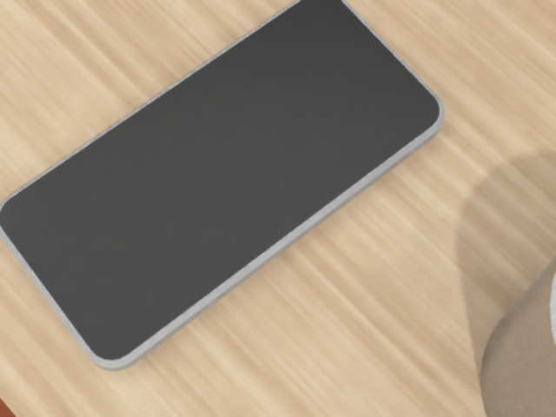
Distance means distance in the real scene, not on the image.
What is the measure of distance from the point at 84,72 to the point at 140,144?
0.040 metres

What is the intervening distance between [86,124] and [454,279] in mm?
134

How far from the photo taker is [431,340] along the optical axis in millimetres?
295

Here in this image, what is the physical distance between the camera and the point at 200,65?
322mm

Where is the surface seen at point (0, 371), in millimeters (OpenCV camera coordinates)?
(-86, 50, 291)

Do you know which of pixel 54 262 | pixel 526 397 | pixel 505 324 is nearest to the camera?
pixel 526 397

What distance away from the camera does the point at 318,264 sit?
11.95 inches

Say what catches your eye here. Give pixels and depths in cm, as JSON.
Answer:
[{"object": "phone", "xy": [216, 177], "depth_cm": 30.6}]

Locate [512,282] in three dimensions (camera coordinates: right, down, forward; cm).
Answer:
(7.5, 2.4, 30.2)

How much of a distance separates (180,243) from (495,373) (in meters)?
0.104

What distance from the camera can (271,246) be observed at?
29.7 centimetres

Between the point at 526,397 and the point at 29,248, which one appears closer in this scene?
the point at 526,397

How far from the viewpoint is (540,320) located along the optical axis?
0.224 meters

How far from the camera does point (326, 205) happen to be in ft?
0.992

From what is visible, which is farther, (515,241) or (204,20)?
(204,20)

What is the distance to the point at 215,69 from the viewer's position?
0.320 metres

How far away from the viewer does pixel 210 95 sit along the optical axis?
31.7 cm

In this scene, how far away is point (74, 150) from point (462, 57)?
139 mm
